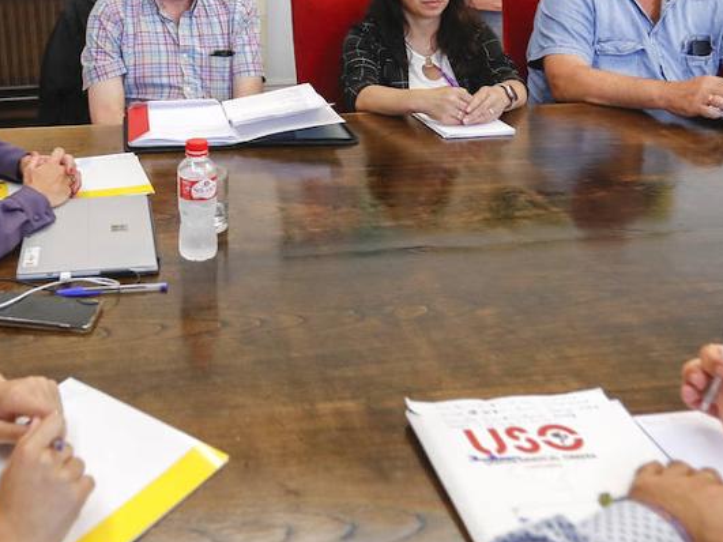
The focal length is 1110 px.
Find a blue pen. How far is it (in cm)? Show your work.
Location: (112, 290)
Opposite edges: (55, 293), (166, 285)
Span in pixels = sqrt((166 - 55)^2 + (293 - 285)^2) = 111 px
Real span: about 14.8 cm
Depth = focal length * real span / span in pixels = 1110 * 14.8 / 111 = 148.0 cm
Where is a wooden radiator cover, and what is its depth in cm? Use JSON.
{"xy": [7, 10], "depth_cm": 406.0}
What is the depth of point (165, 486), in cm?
111.3
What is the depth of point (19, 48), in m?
4.121
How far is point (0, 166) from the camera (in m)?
1.955
